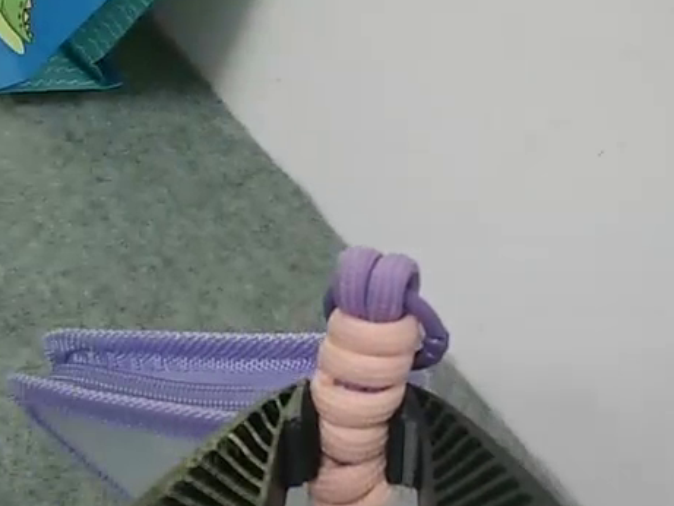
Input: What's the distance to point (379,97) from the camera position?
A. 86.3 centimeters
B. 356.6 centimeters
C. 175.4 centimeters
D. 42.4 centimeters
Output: D.
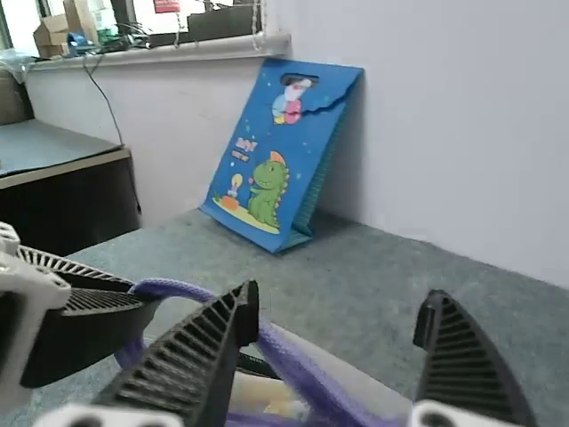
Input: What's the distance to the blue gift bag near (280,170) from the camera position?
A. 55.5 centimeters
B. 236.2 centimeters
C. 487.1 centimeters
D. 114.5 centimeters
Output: A.
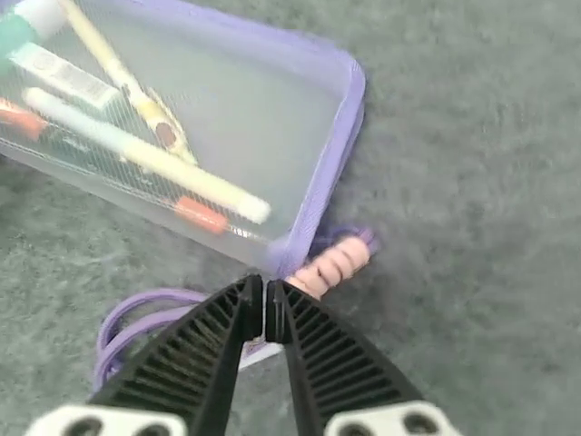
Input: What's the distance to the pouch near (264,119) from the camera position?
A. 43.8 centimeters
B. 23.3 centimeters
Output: B.
